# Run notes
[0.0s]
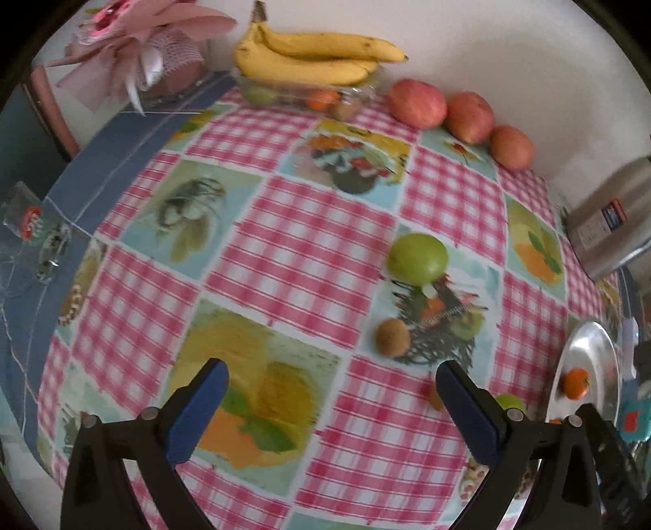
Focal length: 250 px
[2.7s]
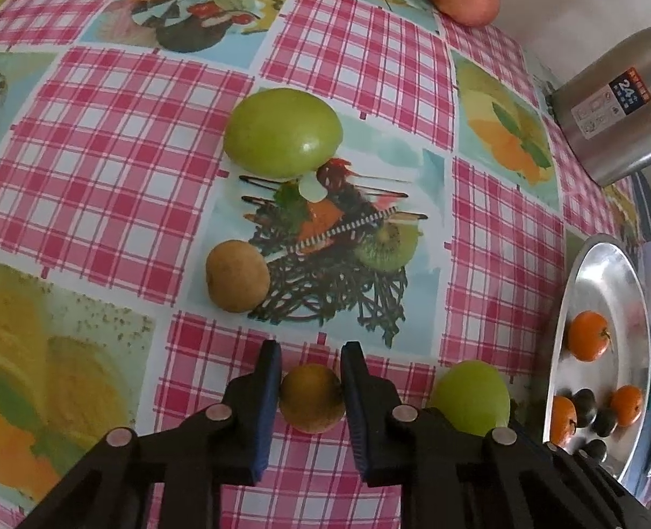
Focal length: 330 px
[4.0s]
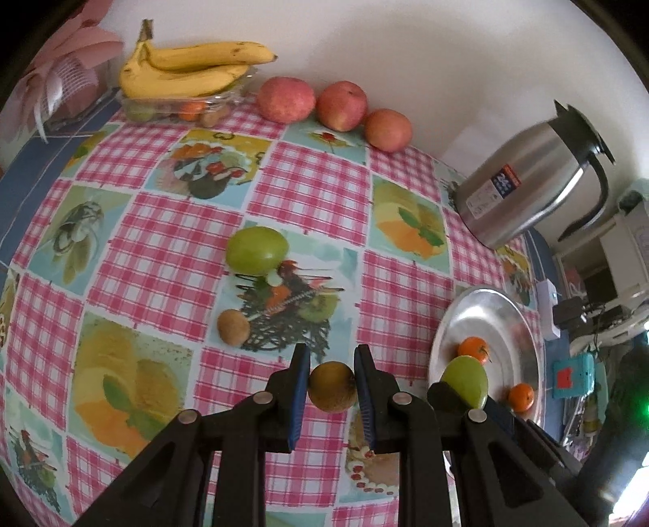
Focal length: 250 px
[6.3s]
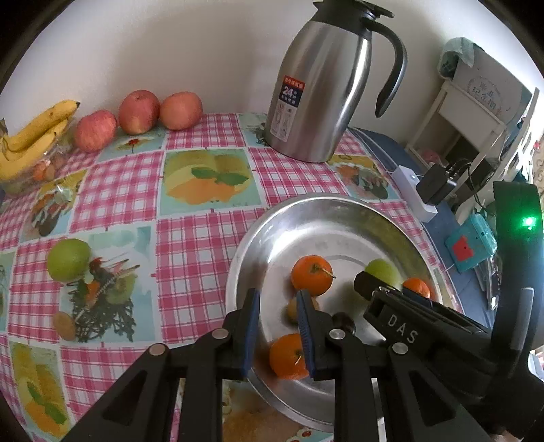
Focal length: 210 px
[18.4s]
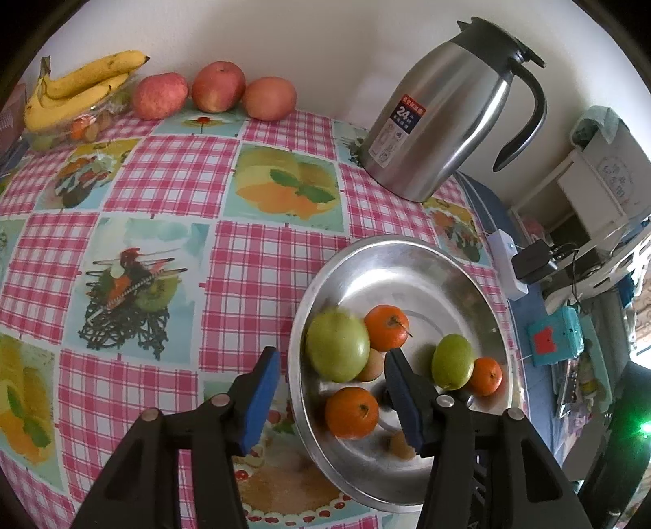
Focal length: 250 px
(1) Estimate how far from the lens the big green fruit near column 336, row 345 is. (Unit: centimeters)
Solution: 14 centimetres
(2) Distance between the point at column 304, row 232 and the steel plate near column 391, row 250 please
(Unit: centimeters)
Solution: 8 centimetres
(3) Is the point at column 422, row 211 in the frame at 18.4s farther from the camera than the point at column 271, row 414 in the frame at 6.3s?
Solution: yes
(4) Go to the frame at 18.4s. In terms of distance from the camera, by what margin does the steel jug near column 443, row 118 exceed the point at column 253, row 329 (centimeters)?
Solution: 4 centimetres
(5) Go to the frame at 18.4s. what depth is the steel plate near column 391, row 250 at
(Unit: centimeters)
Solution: 21 centimetres
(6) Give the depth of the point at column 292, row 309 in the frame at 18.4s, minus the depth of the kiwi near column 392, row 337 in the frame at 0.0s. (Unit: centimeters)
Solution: 3 centimetres
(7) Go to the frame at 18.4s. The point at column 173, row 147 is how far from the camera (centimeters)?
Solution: 20 centimetres
